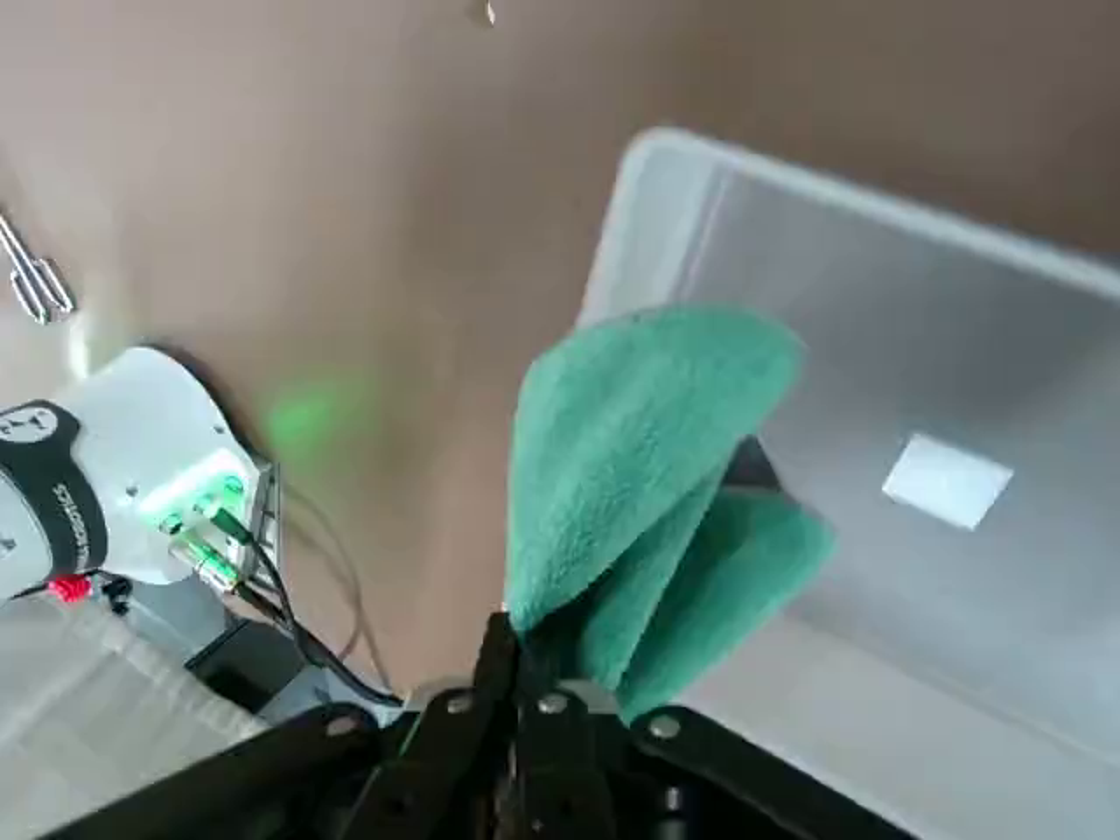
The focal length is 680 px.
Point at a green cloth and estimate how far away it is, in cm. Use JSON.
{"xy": [643, 567], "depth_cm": 14.8}
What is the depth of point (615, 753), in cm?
10.0
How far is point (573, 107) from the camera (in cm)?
32.2
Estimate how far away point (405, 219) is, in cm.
39.1
